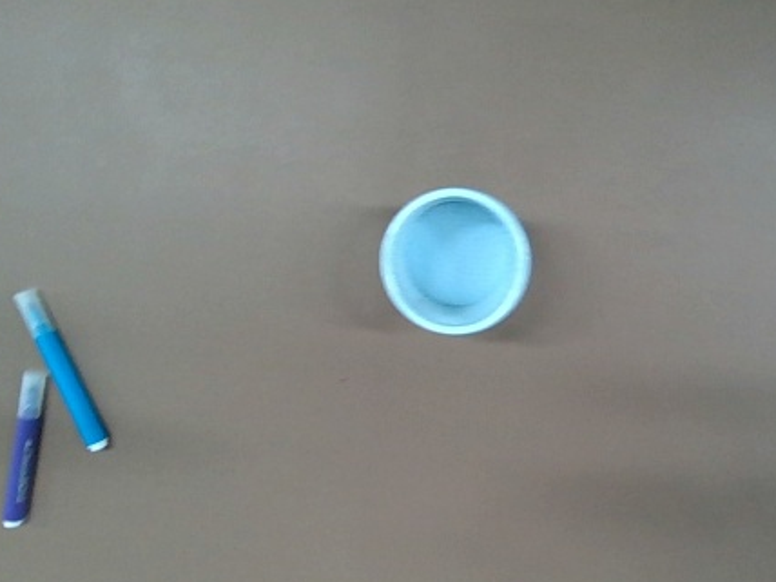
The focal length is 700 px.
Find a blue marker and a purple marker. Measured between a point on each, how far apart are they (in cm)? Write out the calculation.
Blue marker: pixel (28, 301), depth: about 53.2 cm
Purple marker: pixel (28, 425), depth: about 54.9 cm
Difference across the image: about 9.6 cm
Depth difference = 54.9 - 53.2 = 1.7 cm
Total distance = sqrt(difference across the image^2 + depth difference^2) = sqrt(9.6^2 + 1.7^2) = 9.7 cm
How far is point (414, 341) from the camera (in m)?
0.543
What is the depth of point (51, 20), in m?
0.492
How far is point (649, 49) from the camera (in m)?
0.497
